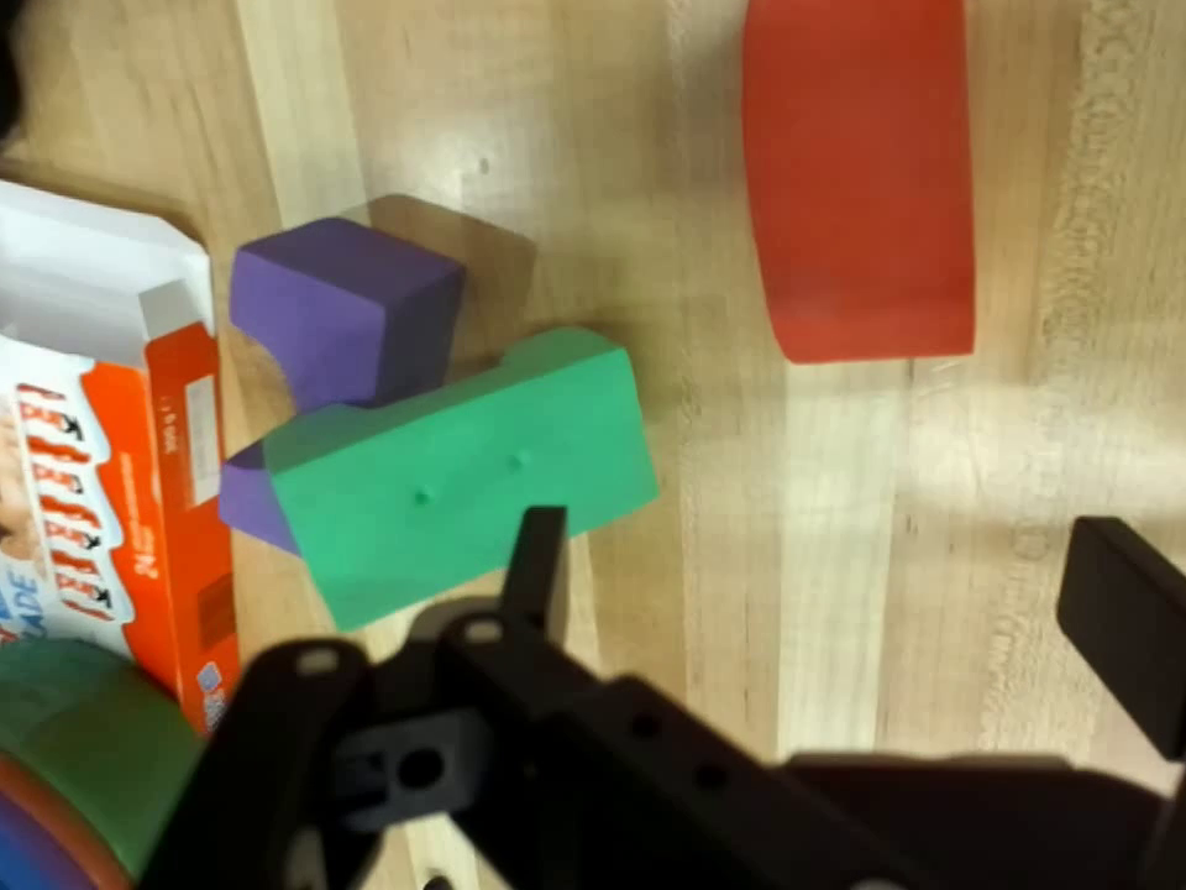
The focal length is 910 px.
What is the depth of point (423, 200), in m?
0.223
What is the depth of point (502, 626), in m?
0.115
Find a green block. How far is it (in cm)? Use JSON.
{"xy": [466, 470], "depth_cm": 17.9}
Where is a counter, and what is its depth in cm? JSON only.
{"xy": [838, 555], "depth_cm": 22.7}
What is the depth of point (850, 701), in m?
0.244
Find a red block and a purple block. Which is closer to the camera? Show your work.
Red block: at (861, 186), depth ≈ 15.2 cm
Purple block: at (344, 303), depth ≈ 19.4 cm
Depths: 15.2 < 19.4
Closer to the camera: red block
